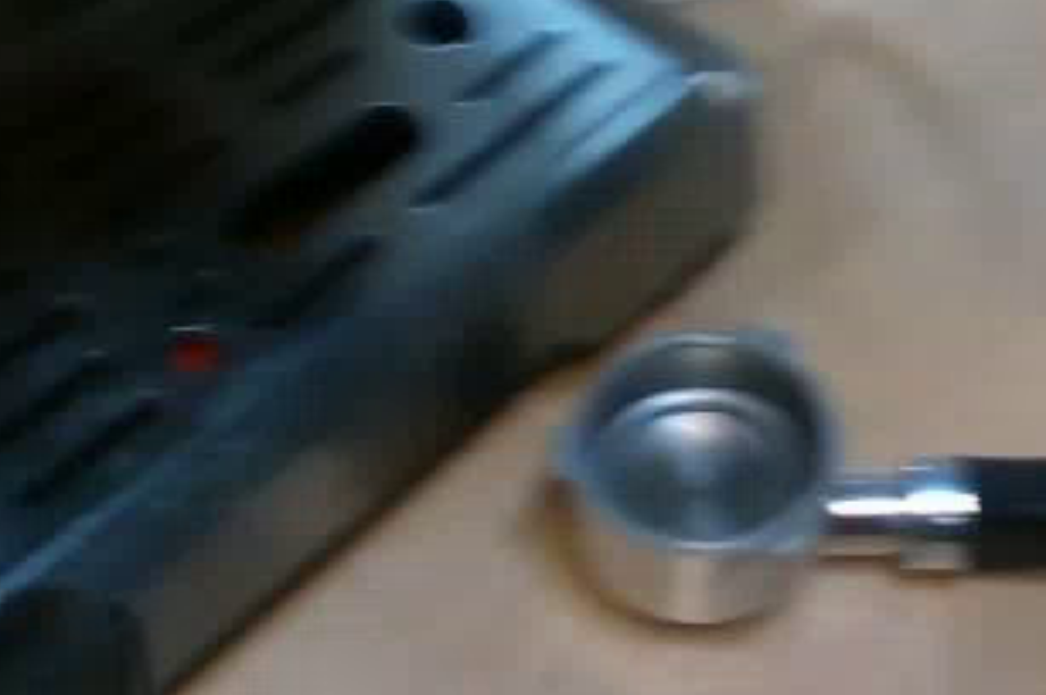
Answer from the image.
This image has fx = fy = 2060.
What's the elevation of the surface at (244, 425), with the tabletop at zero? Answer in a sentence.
It's 5.6 cm up.
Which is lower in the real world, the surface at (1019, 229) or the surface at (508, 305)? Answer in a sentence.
It's the surface at (1019, 229).
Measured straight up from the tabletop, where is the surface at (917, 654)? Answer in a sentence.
It's 0.0 cm up.
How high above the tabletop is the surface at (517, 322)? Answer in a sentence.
Its height is 4.0 cm.
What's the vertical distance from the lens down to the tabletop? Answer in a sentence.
The camera is at 38.4 cm.
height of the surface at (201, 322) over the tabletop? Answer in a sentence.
Its height is 5.7 cm.
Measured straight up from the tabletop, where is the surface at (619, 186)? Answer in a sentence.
It's 5.4 cm up.
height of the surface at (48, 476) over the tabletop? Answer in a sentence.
Its height is 5.7 cm.
